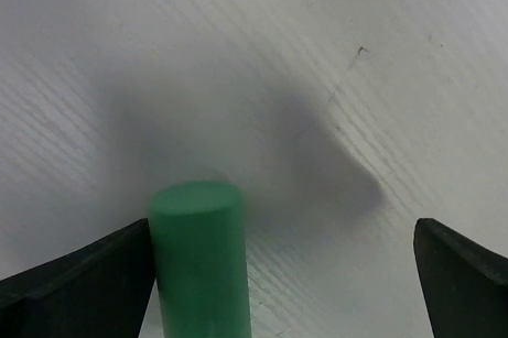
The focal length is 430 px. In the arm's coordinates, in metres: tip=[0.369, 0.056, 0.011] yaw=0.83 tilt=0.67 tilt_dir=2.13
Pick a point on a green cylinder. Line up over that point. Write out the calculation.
Green cylinder: at (203, 279)
Where the gripper would land: (278, 239)
Error right in the image ≈ -0.027 m
Error up in the image ≈ -0.002 m
Image right, in the arm's axes = (cos(yaw), sin(yaw)) = (cos(0.83), sin(0.83)) = (0.675, 0.738)
Image up, in the arm's axes = (-sin(yaw), cos(yaw)) = (-0.738, 0.675)
Move = error right × image right + error up × image up = -0.027 × (0.675, 0.738) + (-0.002) × (-0.738, 0.675) = (-0.017, -0.021) m
Goal = tip + move = (0.369, 0.056) + (-0.017, -0.021) = (0.352, 0.035) m
Distance to move = √((-0.017)² + (-0.021)²) = 0.027 m
Lined up before moving (within 0.02 m)? 0.027 ≥ 0.02, so no
